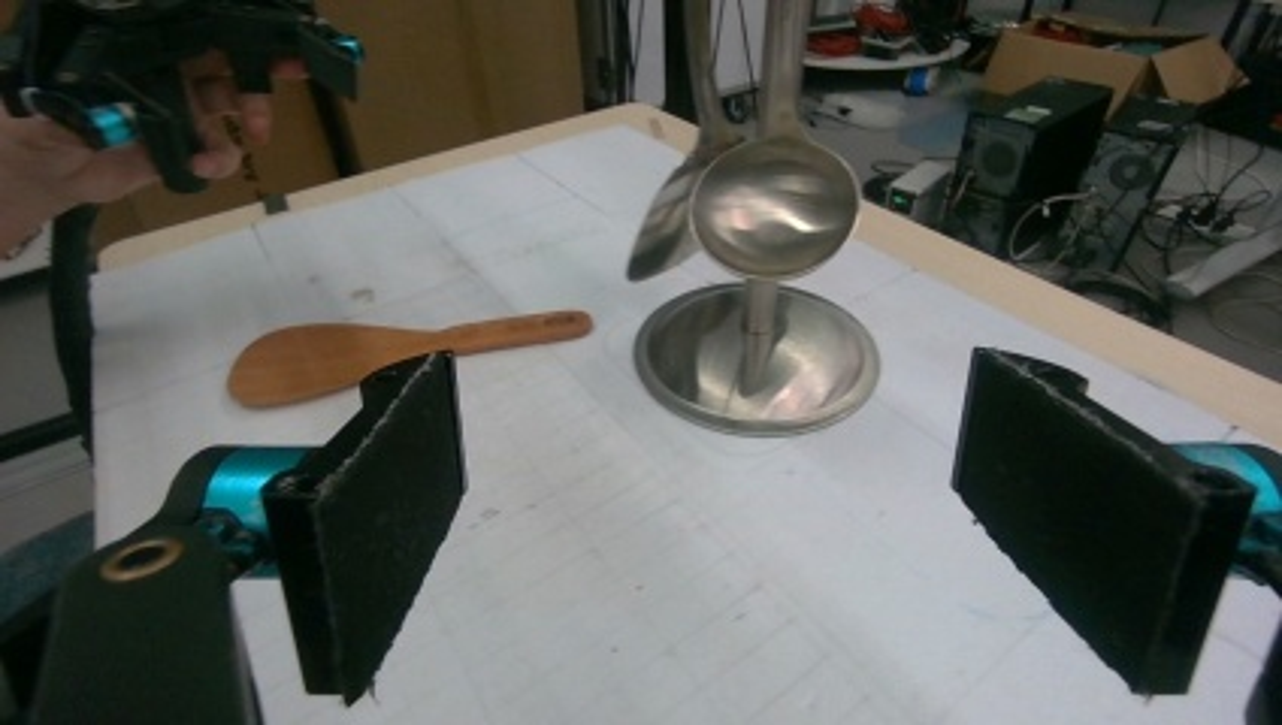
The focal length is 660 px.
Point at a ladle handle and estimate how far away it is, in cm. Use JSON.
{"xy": [781, 116], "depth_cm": 30.5}
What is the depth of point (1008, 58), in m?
2.284
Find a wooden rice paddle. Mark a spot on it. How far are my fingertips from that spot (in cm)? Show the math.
Where the fingertips would meet: pixel (692, 400), depth ≈ 11.2 cm
Wooden rice paddle: pixel (303, 360), depth ≈ 40.3 cm
Forward = object depth − fingertip depth = 40.3 − 11.2 = 29.1 cm
Right of the fingertips ≈ -21.6 cm
Down from the fingertips ≈ -0.7 cm
Total distance = √(forward² + right² + down²) = √(29.1² + (-21.6)² + (-0.7)²) = 36.2 cm
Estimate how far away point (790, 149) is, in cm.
27.8
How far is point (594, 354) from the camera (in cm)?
40.8
